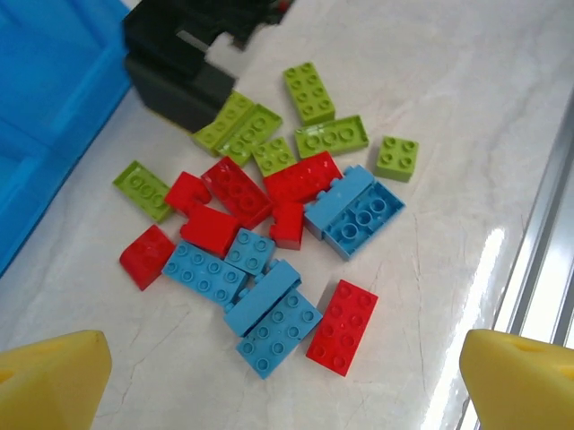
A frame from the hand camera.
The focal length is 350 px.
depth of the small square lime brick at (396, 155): 30.4 centimetres
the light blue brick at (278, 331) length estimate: 6.2 centimetres
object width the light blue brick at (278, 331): 3.1 centimetres
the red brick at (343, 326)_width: 3.1 centimetres
